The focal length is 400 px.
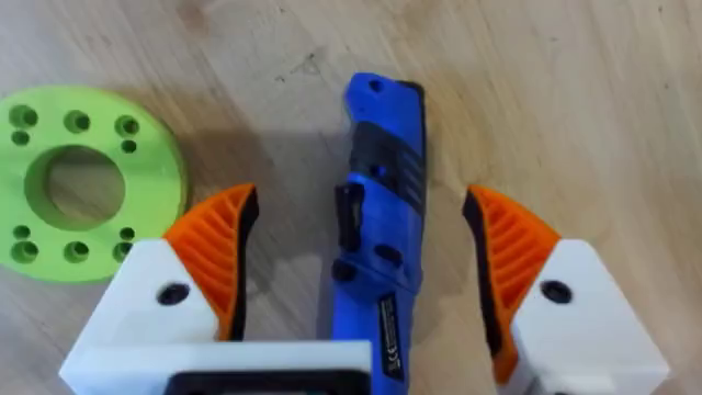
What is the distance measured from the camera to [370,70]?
0.238 m

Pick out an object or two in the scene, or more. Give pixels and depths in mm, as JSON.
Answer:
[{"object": "blue screwdriver", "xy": [377, 241], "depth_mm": 204}]

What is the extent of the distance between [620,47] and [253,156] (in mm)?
273

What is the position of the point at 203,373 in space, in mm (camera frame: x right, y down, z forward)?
(-40, 48, 106)

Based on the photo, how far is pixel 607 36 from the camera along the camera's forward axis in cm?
28.8

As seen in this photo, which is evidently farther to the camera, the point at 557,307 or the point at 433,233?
the point at 433,233

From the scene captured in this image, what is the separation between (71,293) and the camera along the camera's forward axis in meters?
0.202

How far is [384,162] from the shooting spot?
21.0 cm

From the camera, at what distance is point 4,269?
194 millimetres

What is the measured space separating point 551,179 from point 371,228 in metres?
0.157

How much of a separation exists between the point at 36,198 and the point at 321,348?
0.166 meters

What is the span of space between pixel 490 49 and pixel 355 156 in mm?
125

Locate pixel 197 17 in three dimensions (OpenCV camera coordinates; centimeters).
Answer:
(-8.2, -9.1, 20.8)

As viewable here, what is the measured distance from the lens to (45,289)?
0.653 feet

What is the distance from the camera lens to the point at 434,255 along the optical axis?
26.3 cm

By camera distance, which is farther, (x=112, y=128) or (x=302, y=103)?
(x=302, y=103)

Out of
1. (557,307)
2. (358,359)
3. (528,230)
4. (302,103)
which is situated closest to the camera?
(358,359)

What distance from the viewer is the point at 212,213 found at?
173 mm
